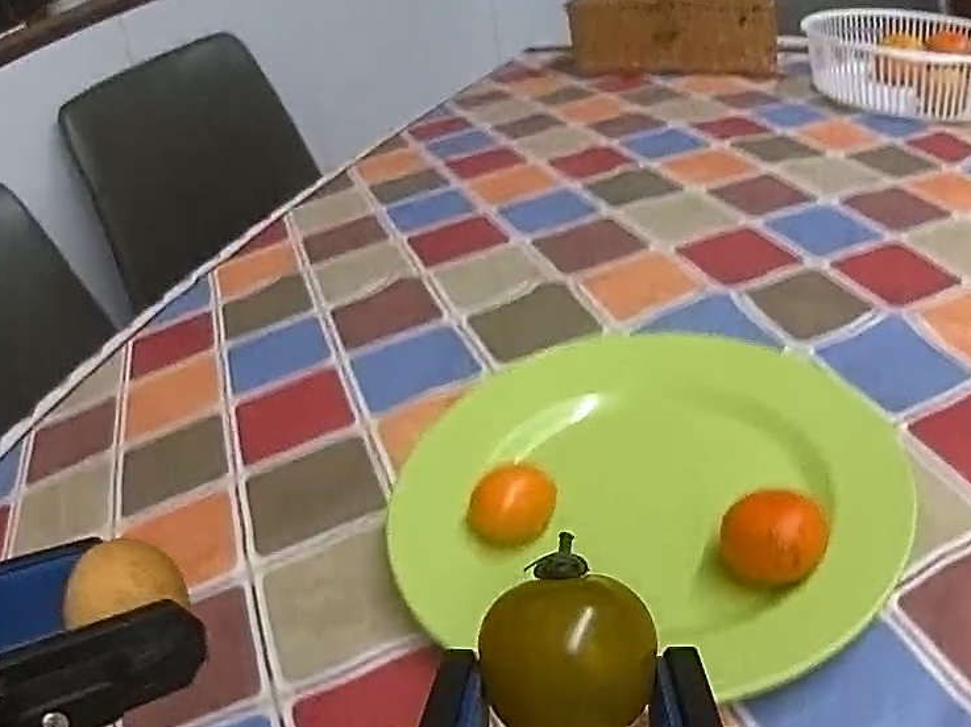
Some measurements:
Determine whether the fruit located at (567, 648) or the orange located at (515, 499) is closer to the camera.
fruit
Ignore everything else; how wide is the orange located at (515, 499), in inches?
1.3
In three-dimensional space, how far apart are the green plate located at (655, 433) and the orange located at (515, 499), in inches?
3.4
